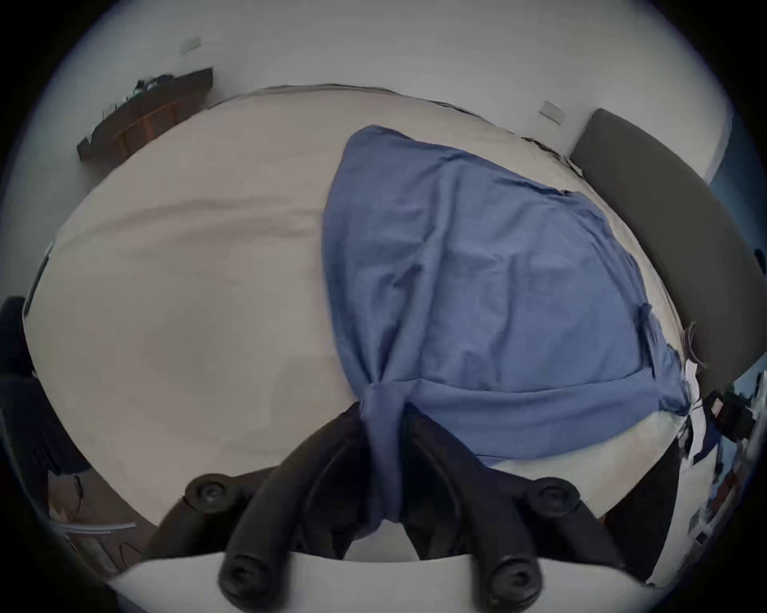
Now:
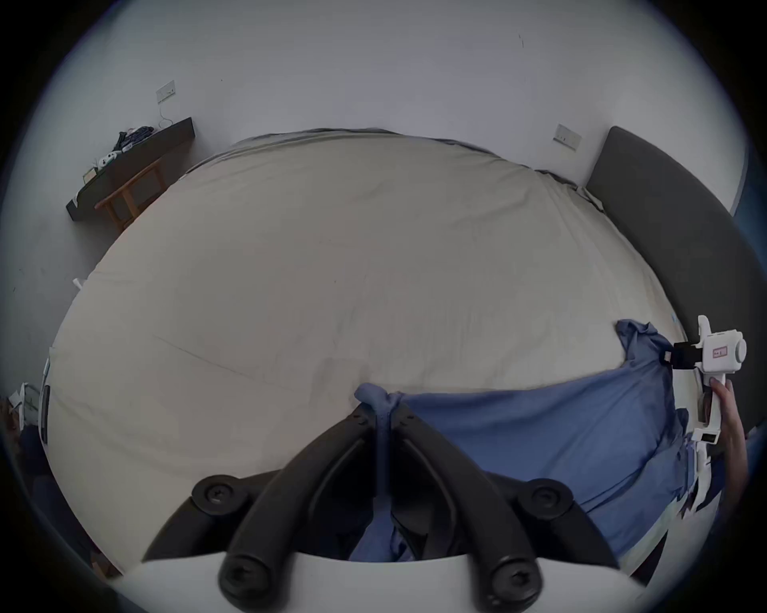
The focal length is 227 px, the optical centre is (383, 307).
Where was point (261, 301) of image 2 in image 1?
[291, 137]
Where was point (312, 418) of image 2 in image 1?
[323, 168]
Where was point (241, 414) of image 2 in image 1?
[267, 169]
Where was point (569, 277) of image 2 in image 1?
[529, 176]
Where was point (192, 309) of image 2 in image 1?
[232, 144]
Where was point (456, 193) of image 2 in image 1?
[440, 122]
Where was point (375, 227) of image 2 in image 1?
[375, 122]
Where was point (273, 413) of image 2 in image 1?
[294, 167]
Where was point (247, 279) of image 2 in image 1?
[279, 132]
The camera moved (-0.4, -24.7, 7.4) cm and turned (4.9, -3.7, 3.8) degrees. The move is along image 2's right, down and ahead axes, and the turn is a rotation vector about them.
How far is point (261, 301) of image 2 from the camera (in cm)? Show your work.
Match in image 1: (291, 137)
Lens distortion: too large to triangulate
Depth by eye ≈ 25.5 cm
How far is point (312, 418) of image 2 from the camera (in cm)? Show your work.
Match in image 1: (323, 168)
Lens distortion: too large to triangulate
Depth by eye ≈ 18.5 cm
